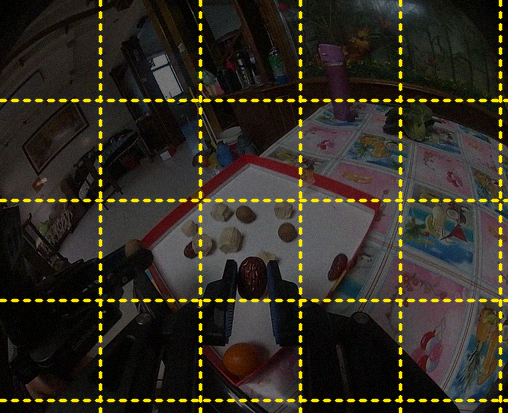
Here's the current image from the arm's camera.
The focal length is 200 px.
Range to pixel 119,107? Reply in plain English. Pixel 119,107 sits about 334.1 cm away.
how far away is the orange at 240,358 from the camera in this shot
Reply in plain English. It's 13.3 cm away.
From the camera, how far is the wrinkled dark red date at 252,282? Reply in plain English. 10.6 cm.
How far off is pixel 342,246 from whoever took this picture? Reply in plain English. Approximately 21.0 cm.
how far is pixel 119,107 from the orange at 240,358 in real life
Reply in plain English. It comes to 522.5 cm.
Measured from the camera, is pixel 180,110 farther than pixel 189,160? Yes.
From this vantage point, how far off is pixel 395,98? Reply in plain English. 78.0 cm or so.
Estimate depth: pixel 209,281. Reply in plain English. Somewhere near 22.8 cm.
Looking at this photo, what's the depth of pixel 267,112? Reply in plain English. Roughly 137.7 cm from the viewpoint.
